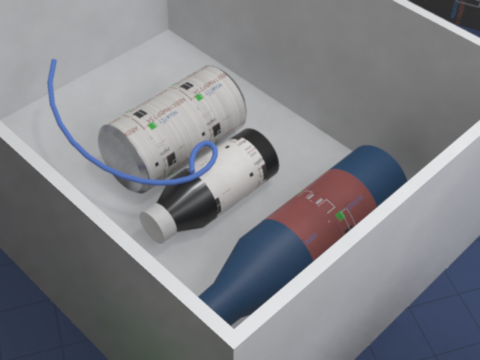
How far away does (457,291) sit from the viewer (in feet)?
1.92

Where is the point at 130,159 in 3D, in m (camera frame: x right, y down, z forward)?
(-0.089, -0.017, 0.602)

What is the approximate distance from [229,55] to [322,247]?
275mm

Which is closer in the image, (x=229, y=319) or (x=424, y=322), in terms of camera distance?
(x=229, y=319)

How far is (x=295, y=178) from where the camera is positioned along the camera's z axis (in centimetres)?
65.8

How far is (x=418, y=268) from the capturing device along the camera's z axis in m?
0.53

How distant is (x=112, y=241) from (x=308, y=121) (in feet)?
1.15

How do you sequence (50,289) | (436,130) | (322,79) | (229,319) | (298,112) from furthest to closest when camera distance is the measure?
(298,112)
(322,79)
(436,130)
(50,289)
(229,319)

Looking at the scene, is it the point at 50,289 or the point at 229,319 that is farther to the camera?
the point at 50,289

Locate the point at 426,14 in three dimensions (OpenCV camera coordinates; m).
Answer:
(0.137, -0.121, 0.545)

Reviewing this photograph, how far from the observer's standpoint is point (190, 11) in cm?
75.5

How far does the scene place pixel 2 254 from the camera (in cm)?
59.7

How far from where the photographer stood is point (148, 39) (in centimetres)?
78.9

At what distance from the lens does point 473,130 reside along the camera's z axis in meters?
0.46

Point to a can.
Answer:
[172, 127]

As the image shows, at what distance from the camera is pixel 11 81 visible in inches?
26.92

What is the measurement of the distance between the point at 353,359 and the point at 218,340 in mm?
208

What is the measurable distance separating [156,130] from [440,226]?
23.9 centimetres
